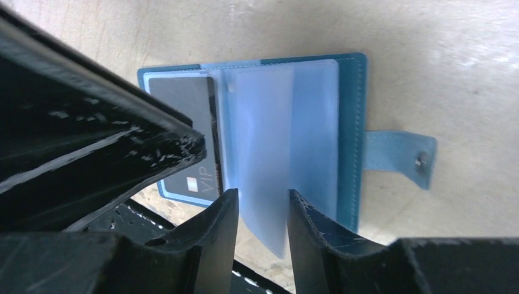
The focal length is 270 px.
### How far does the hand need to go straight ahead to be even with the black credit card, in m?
0.062 m

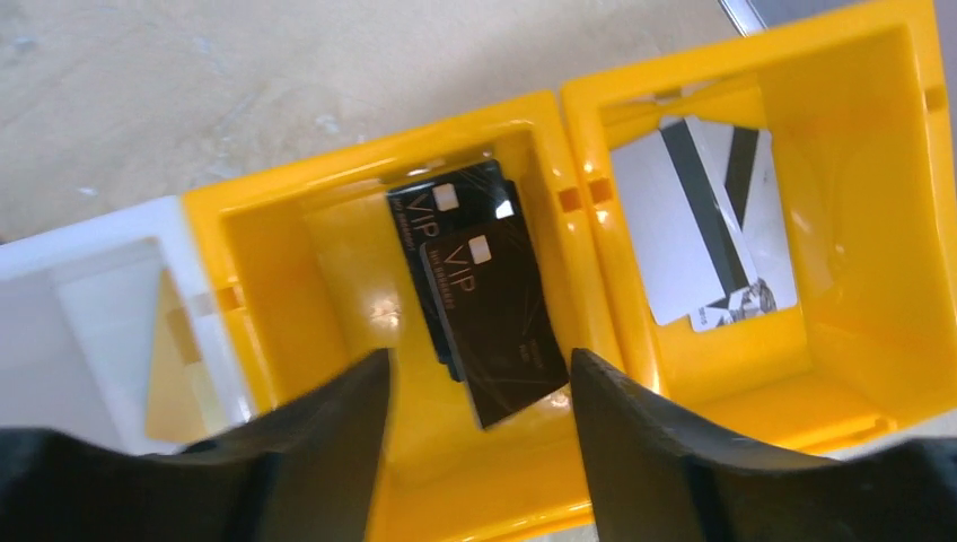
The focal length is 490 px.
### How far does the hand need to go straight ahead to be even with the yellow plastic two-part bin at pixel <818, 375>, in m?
0.049 m

